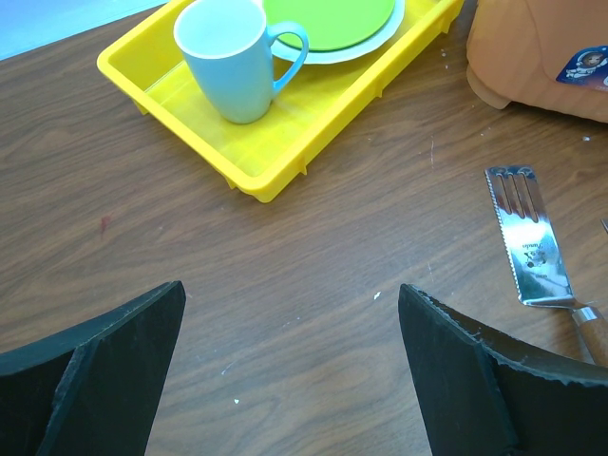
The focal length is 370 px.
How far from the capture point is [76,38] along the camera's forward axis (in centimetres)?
48.2

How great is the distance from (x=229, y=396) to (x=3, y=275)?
0.856 feet

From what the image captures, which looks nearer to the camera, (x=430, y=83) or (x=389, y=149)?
(x=389, y=149)

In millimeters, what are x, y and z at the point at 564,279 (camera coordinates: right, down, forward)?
(227, 43, 326)

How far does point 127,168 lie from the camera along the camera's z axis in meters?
0.401

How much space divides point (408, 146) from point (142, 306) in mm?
334

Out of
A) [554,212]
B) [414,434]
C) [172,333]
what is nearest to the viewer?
[172,333]

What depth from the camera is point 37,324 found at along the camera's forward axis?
34.4cm

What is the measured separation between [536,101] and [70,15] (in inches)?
23.05

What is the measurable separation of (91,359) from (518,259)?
13.70 inches

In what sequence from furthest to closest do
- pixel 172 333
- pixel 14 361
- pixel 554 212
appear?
1. pixel 554 212
2. pixel 172 333
3. pixel 14 361

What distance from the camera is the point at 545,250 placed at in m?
0.337

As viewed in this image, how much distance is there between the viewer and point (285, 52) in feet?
1.297

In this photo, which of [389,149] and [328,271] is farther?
[389,149]

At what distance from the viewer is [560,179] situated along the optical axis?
14.26 inches

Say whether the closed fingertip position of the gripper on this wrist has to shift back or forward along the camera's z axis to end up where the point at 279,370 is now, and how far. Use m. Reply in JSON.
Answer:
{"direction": "forward", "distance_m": 0.167}

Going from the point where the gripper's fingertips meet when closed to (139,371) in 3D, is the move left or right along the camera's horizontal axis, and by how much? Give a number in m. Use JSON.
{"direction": "left", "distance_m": 0.042}

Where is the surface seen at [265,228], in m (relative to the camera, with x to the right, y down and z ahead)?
(-0.044, -0.003, 0.364)

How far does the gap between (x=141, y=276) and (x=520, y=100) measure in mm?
411

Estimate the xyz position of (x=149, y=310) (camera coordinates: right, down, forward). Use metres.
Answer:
(-0.051, 0.025, 0.116)

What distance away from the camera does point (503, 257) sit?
33.7 cm

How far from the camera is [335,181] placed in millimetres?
378

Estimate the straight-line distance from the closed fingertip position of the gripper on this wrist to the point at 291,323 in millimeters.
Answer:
190

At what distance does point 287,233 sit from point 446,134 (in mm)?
199

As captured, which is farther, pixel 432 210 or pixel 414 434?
pixel 432 210

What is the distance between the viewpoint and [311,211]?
1.207 ft

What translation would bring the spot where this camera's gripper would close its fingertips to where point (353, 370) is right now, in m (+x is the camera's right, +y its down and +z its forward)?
(0.045, 0.093, 0.163)
